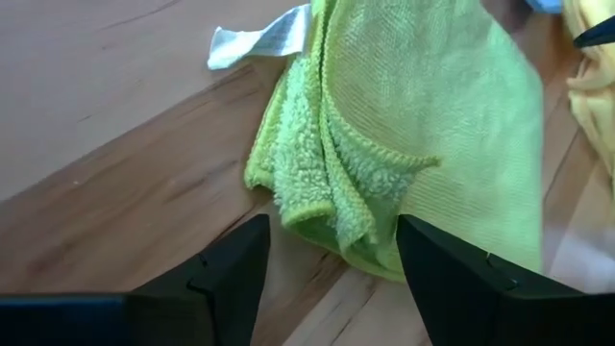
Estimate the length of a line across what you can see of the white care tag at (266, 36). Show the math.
Real span ~ 3.6 cm
Endpoints: (211, 51), (309, 26)
Span in the image = sqrt((309 - 211)**2 + (51 - 26)**2) = 101 px
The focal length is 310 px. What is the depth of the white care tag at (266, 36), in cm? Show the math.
Depth = focal length * real span / span in the image = 310 * 3.6 / 101 = 11.0 cm
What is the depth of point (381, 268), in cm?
12.6
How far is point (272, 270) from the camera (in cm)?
11.2
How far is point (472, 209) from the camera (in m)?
0.16
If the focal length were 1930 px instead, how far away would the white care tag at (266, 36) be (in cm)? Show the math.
Depth = focal length * real span / span in the image = 1930 * 3.6 / 101 = 68.8 cm
